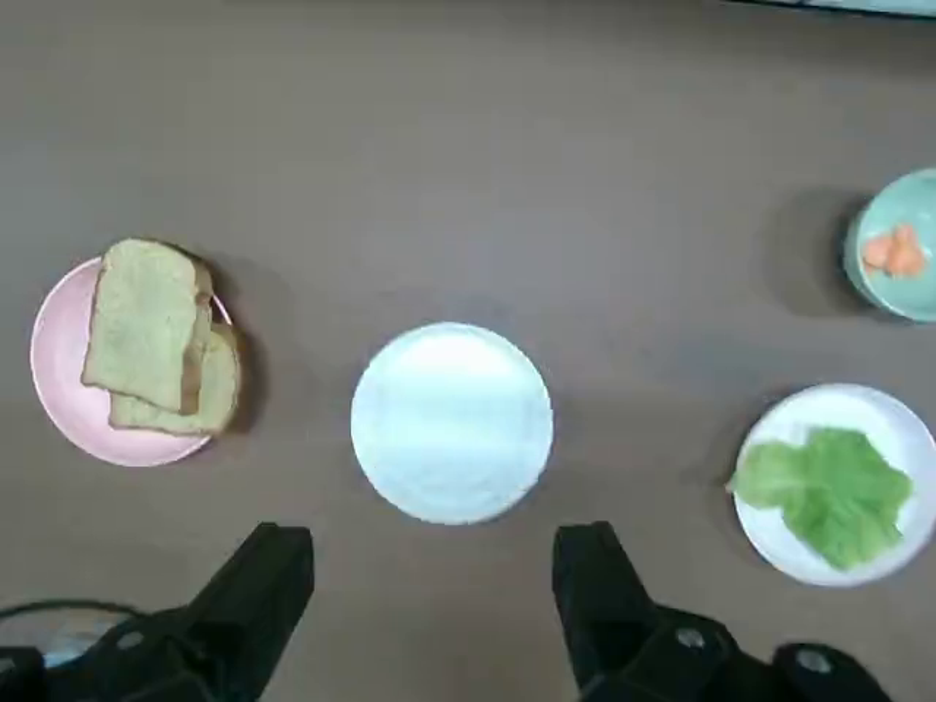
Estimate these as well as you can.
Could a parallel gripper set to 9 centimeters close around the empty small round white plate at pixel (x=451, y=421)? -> no
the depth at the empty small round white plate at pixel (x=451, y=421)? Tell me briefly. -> Maybe 53.2 centimeters.
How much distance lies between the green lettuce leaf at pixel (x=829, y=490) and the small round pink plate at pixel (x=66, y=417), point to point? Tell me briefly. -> That's roughly 71.4 centimeters.
